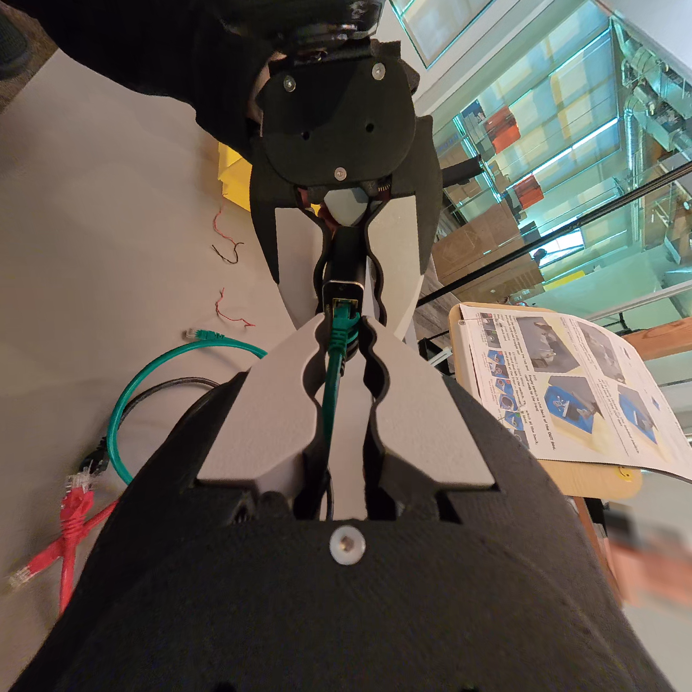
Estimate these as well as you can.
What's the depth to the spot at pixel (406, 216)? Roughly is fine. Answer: 15 cm
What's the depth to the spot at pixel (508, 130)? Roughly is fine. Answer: 452 cm
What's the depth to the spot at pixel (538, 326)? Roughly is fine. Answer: 55 cm
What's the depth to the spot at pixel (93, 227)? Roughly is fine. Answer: 30 cm
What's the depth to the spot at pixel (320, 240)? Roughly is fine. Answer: 16 cm
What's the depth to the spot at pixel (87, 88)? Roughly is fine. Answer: 35 cm
